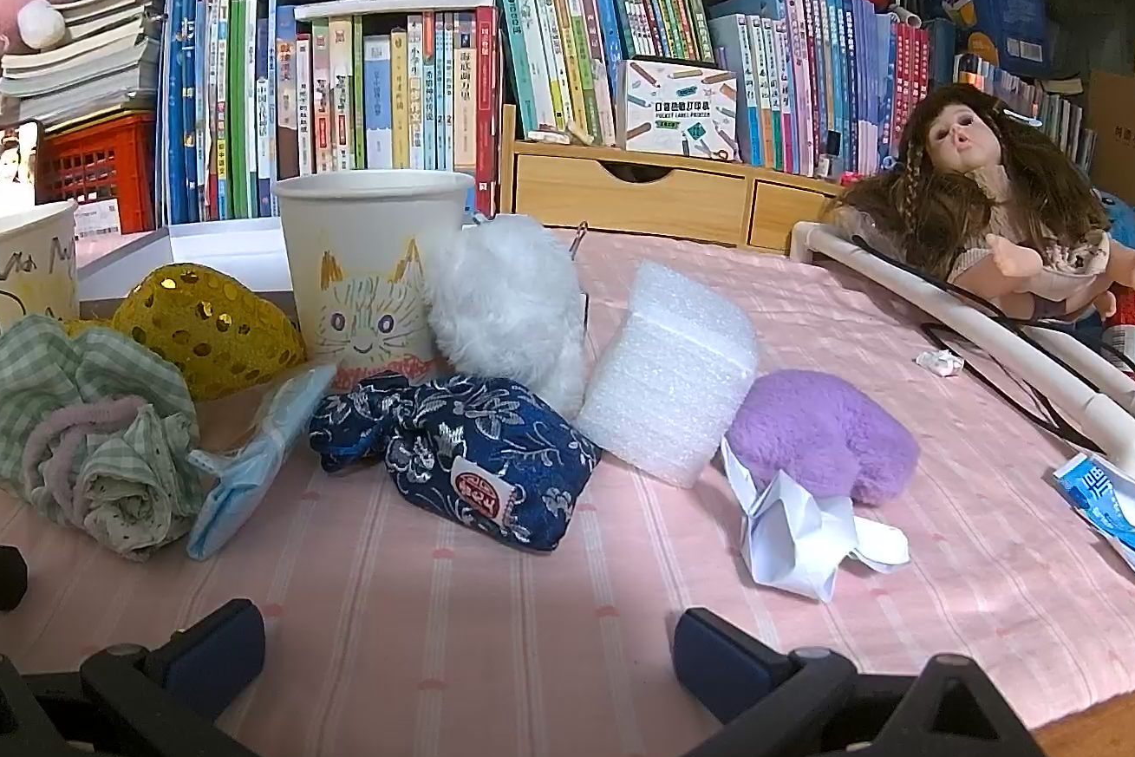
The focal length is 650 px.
(1) If a grayscale depth render shows close things white and distant things black, which would be whiter, the doll or the white foam block @ 668,375?
Solution: the white foam block
(2) If you tore the picture into two strips with a vertical tear separating the white foam block @ 668,375 from the doll, which strip would the doll be on, the right or left strip?
Solution: right
(3) Leave the rightmost of the two items and take the other. Which one gets taken, the white foam block @ 668,375 or the navy floral pouch?
Solution: the navy floral pouch
(4) In this photo, which way should my eyes move to go from the doll to the navy floral pouch, left or right?
Solution: left
(5) Moving straight at a fixed speed, which of the white foam block @ 668,375 or the doll would take the camera more seconds to touch?
Solution: the doll
